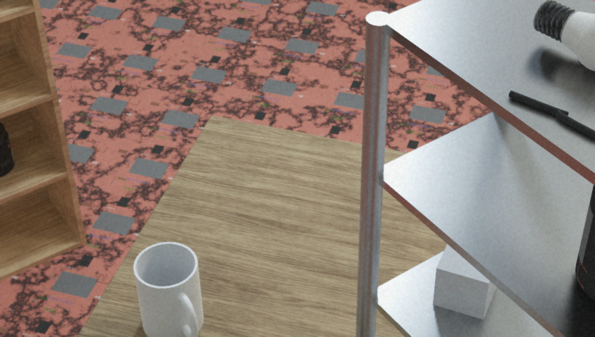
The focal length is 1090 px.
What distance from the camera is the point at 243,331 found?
1442 mm

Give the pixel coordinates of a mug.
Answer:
(172,301)

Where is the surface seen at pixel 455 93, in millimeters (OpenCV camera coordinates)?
(432, -205, 2982)

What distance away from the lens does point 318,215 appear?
1.61 metres

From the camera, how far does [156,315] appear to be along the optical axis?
139.3cm

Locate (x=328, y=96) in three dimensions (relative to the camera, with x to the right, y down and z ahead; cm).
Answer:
(8.4, -19.7, 298.0)

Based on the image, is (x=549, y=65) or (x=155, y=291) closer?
(x=549, y=65)

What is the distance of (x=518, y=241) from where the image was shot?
883 mm

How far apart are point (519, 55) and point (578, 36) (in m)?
0.05

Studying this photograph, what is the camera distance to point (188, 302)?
1.36m

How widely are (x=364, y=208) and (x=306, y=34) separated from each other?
7.479ft

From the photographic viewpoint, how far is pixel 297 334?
1437mm

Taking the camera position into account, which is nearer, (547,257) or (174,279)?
(547,257)

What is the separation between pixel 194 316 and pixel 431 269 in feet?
1.29

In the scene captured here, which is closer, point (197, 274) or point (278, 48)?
point (197, 274)

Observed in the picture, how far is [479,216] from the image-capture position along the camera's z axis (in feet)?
2.97

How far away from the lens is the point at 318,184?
1.66 meters

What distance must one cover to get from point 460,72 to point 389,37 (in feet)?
0.27
